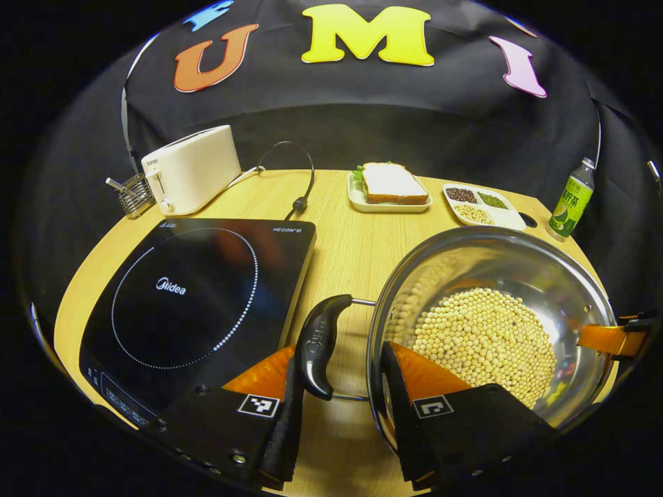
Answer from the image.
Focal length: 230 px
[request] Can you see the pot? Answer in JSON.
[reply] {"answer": true}
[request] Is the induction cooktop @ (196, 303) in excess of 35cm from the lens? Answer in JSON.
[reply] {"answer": false}
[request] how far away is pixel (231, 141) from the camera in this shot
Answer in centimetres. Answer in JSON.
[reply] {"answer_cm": 43.0}
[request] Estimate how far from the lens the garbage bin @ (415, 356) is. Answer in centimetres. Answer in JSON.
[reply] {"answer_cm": null}
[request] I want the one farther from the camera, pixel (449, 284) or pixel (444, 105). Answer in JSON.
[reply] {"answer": "pixel (444, 105)"}
